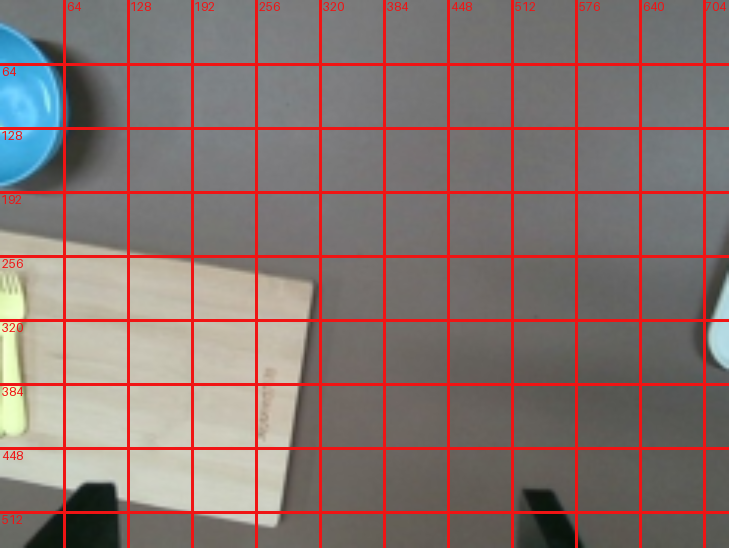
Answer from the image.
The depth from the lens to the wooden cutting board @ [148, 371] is 25 inches.
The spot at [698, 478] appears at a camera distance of 25 inches.
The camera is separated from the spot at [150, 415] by 25 inches.
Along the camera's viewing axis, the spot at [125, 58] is 23 inches out.
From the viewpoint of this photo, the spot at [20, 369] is 25 inches away.
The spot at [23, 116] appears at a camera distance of 23 inches.
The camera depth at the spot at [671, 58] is 22 inches.
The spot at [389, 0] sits 23 inches from the camera.
